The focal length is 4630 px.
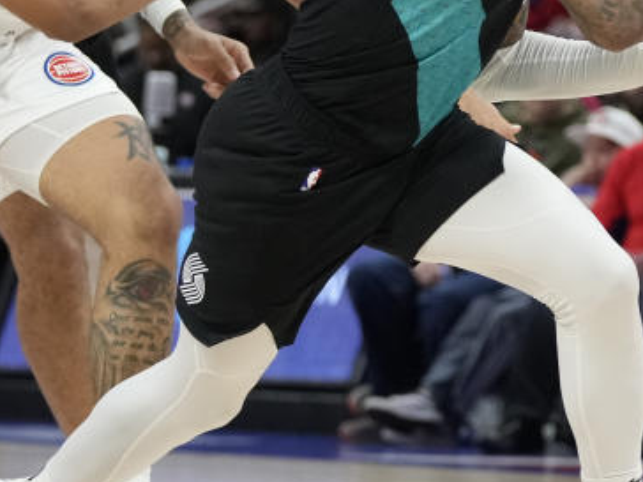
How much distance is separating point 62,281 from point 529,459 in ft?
26.5

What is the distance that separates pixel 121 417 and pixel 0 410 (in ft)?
43.4

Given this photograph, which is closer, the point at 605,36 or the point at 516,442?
the point at 605,36

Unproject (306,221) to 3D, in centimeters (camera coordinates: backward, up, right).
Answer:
(-845, 4, -3)

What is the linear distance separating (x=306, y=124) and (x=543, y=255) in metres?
0.49

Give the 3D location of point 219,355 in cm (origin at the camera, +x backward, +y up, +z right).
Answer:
(-846, -21, -19)

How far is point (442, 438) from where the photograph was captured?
1987 centimetres

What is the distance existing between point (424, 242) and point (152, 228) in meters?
1.18

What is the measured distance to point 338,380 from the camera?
814 inches

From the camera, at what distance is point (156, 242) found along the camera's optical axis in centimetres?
964

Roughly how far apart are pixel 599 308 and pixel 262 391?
12.6 m

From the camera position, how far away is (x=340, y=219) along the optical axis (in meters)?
8.48

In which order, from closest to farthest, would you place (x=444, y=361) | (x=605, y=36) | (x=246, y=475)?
(x=605, y=36) → (x=246, y=475) → (x=444, y=361)

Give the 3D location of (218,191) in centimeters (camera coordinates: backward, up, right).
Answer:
(-854, 9, -19)

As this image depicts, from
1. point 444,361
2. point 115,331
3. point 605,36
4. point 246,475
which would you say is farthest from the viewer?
point 444,361

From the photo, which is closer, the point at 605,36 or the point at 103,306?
the point at 605,36

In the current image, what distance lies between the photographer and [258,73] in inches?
346

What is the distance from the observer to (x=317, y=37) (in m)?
8.55

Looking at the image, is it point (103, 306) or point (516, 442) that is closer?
point (103, 306)

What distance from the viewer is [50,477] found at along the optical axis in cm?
856

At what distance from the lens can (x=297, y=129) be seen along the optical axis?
8.46 m

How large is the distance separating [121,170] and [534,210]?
4.72 feet

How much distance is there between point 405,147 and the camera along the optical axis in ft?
28.0
